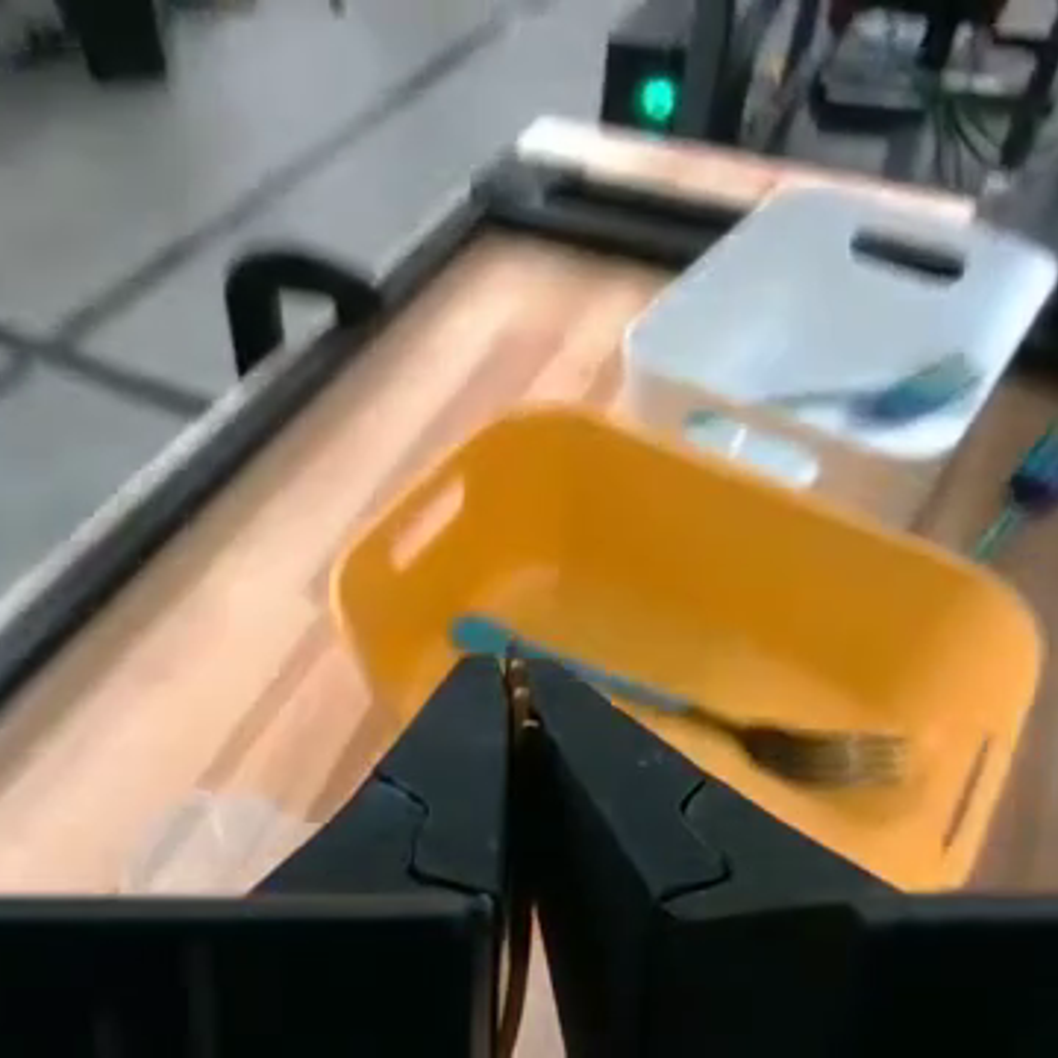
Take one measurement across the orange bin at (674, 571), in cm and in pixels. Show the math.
Actual size ≈ 21.1 cm
Edge pixels: (373, 521), (1015, 743)
Size in pixels = sqrt((1015 - 373)^2 + (743 - 521)^2) = 679 px
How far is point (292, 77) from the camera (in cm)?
321.1
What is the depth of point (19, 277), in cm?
238.4
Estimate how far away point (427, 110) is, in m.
2.98
